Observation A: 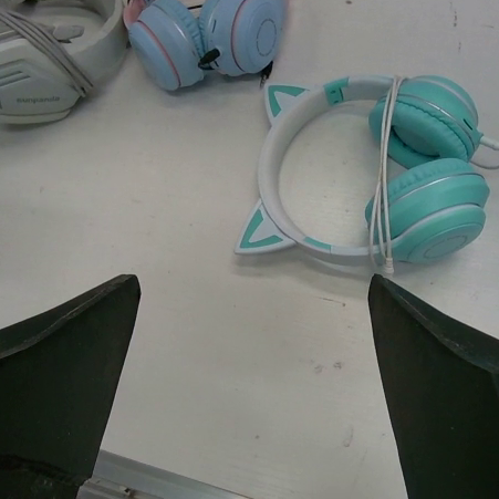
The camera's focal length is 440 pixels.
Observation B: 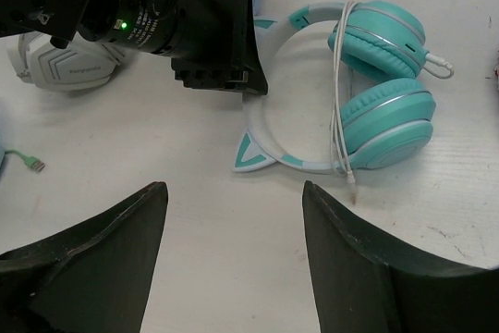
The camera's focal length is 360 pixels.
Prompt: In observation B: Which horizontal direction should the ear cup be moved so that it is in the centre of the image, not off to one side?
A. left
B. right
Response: A.

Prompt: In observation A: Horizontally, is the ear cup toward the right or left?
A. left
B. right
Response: A.

